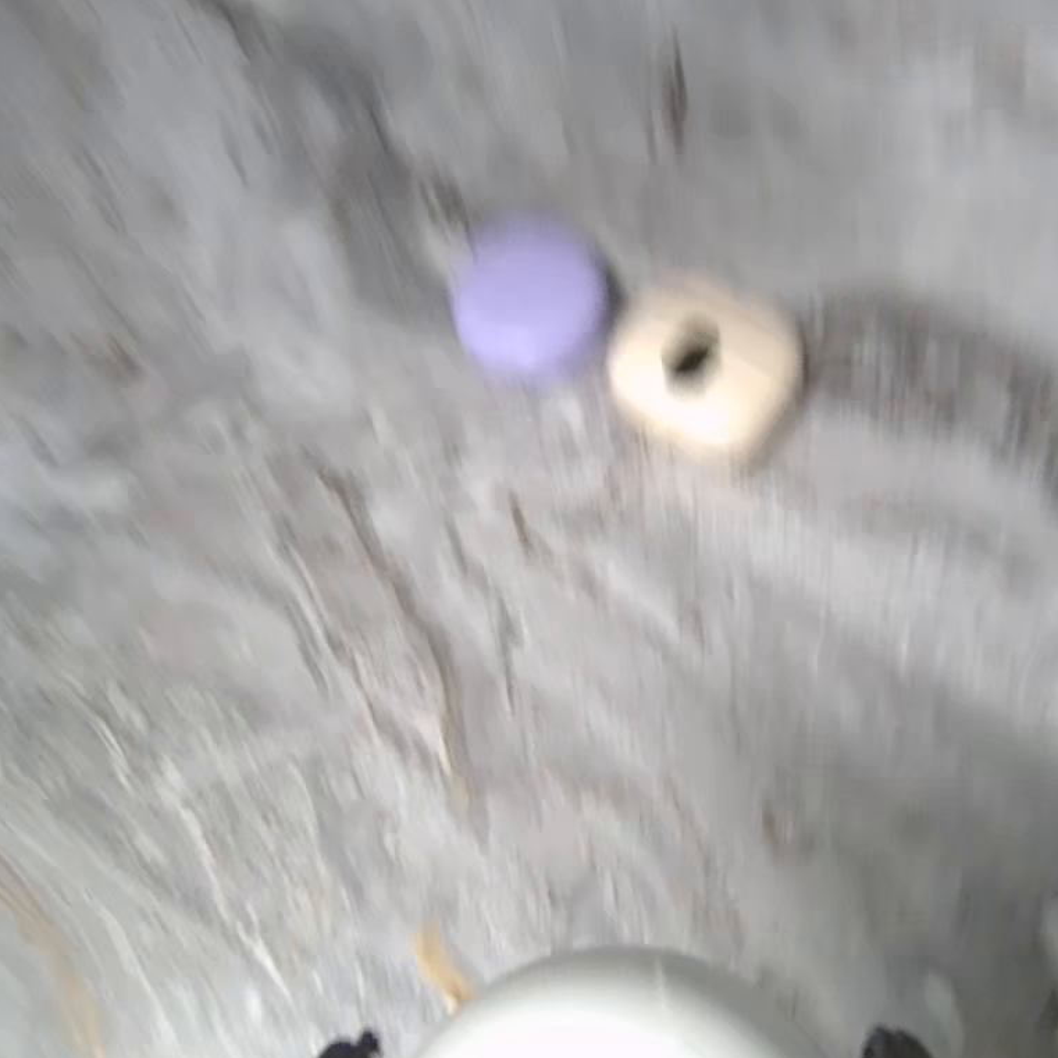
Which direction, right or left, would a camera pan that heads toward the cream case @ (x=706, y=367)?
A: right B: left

A

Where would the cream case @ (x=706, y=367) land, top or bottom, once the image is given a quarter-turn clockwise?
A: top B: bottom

B

